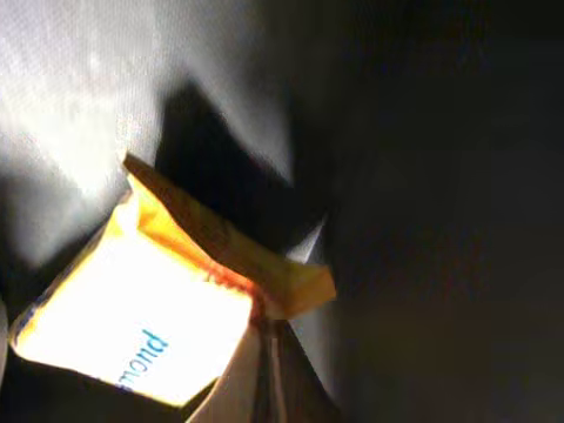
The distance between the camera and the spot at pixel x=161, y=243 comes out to 0.088 metres.
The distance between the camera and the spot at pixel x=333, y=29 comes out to 0.082 metres.
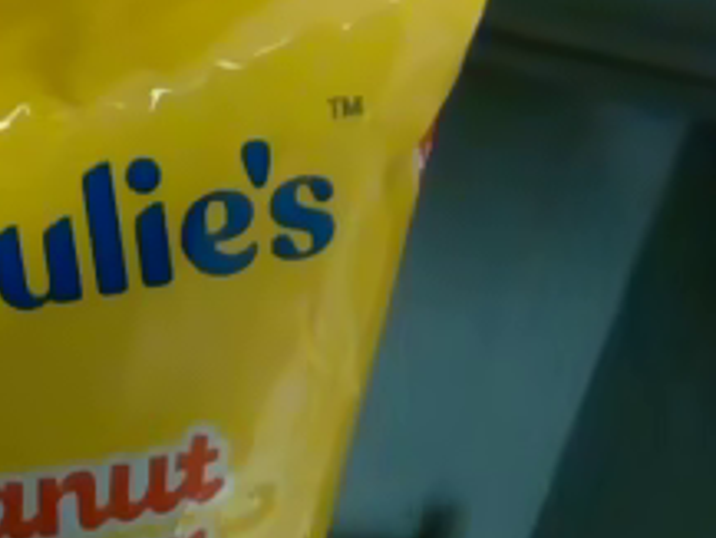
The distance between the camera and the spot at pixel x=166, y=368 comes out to 0.069 metres.
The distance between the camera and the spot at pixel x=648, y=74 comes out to 0.121 metres.
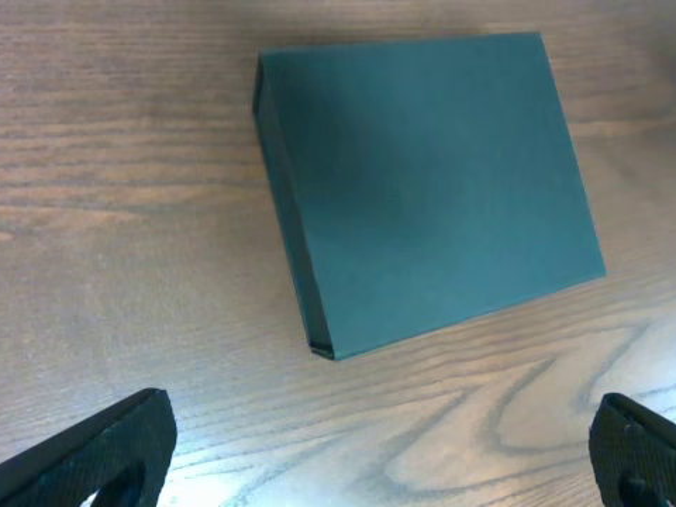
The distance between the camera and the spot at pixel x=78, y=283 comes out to 0.303 metres.
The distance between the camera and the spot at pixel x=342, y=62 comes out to 0.276 metres.
